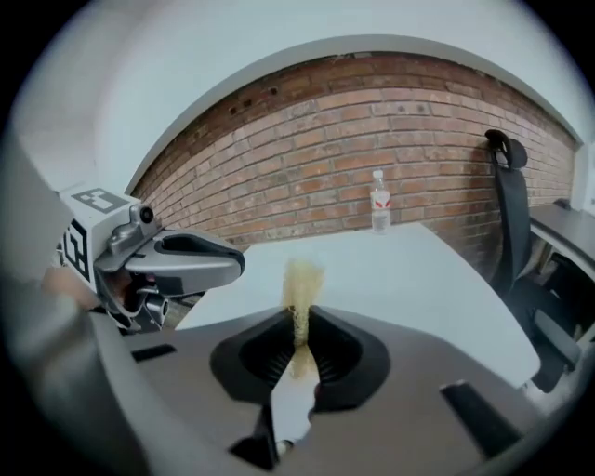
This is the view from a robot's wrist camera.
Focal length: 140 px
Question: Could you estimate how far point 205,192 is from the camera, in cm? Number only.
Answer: 65.6

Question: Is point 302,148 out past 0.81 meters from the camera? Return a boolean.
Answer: false

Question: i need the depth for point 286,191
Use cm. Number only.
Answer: 57.1

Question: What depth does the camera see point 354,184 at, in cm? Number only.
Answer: 50.3

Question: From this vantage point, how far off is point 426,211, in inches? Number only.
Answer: 18.7

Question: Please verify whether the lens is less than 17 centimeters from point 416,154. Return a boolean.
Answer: false

